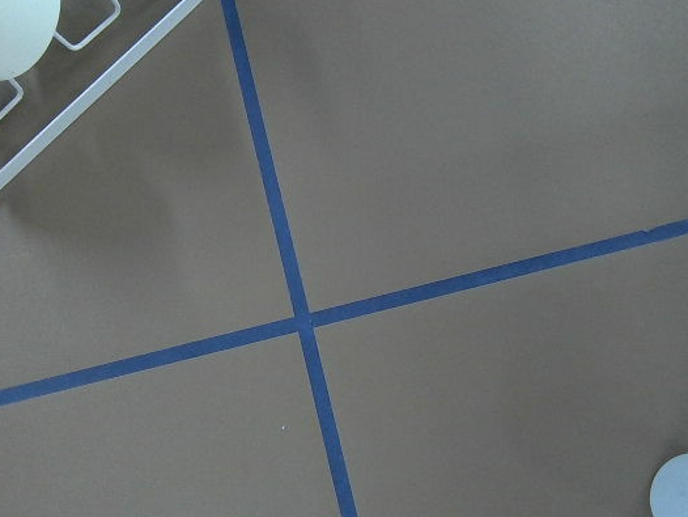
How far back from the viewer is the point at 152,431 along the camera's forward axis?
0.389m

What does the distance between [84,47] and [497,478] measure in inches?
15.64

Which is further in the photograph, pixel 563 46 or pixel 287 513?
pixel 563 46

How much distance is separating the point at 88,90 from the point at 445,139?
0.790 feet

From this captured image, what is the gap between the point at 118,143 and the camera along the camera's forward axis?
420 mm

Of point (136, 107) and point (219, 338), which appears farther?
point (136, 107)

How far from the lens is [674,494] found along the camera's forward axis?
334 millimetres

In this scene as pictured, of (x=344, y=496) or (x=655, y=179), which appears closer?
(x=344, y=496)

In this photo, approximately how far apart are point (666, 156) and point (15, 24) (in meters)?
0.398

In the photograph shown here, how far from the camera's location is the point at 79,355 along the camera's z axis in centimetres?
39.8

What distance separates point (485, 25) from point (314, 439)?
0.303 metres

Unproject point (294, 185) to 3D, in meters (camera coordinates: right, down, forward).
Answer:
(-0.033, -0.049, 0.411)

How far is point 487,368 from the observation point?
38.7 cm

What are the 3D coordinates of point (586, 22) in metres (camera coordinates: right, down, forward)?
(0.168, -0.163, 0.423)

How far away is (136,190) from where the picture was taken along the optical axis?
41.4cm

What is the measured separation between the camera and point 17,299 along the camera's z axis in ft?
1.331

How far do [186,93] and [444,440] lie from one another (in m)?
0.288

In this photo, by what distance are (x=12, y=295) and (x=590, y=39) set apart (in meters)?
0.426

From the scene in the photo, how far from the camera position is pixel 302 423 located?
38.6 cm

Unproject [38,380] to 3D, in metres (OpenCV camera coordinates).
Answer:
(-0.197, 0.079, 0.397)

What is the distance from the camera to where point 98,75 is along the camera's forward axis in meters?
0.425
